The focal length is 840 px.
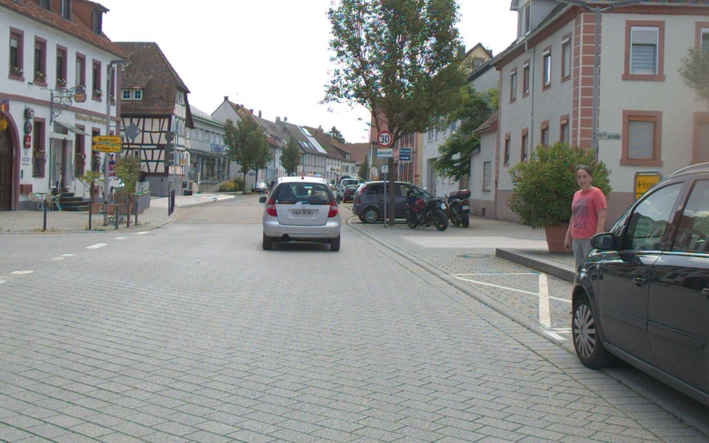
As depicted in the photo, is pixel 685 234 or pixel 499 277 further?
pixel 499 277

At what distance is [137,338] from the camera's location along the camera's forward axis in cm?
804

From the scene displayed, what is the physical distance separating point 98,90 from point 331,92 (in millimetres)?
18567

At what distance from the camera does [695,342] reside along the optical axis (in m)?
5.03

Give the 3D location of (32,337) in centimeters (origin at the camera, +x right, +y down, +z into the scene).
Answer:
(-309, 106, 809)

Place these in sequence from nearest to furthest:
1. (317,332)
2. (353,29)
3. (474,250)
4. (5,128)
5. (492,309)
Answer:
(317,332) → (492,309) → (474,250) → (353,29) → (5,128)

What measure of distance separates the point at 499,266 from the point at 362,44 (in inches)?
659

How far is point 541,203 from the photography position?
1619 cm

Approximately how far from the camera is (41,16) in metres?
36.3

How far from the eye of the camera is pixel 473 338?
325 inches

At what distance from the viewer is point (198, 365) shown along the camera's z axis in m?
6.87

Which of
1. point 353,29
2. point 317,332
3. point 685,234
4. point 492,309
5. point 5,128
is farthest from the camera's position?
point 5,128

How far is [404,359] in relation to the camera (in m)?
7.18

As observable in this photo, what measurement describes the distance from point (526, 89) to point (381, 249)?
1761 centimetres

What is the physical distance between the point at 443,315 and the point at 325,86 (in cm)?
2181

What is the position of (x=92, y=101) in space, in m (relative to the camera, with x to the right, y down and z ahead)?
(-13.41, -5.83, 42.61)

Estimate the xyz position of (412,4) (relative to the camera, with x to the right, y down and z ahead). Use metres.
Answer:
(2.05, -7.32, 29.34)

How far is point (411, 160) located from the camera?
72.5m

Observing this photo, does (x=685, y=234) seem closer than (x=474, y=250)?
Yes

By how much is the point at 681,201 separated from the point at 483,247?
46.1 ft

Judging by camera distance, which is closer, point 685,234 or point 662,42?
point 685,234

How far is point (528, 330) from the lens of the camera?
28.2ft

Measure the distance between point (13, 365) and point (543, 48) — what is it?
1102 inches
